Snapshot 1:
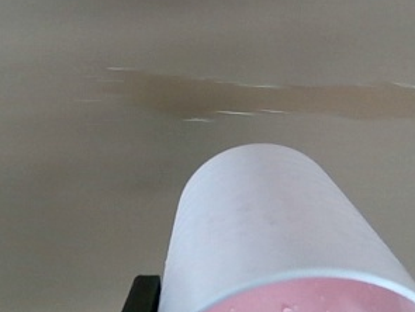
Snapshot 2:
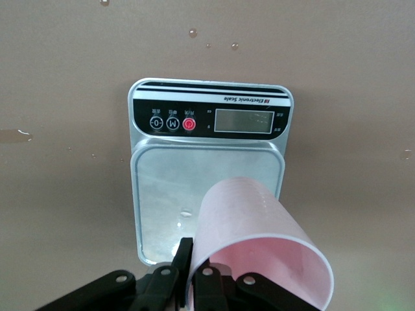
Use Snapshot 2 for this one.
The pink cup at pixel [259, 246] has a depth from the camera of 0.179 m.
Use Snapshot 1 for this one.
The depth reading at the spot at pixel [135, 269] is 0.469 m.
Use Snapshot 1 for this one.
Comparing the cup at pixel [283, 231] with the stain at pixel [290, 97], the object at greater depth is the stain.
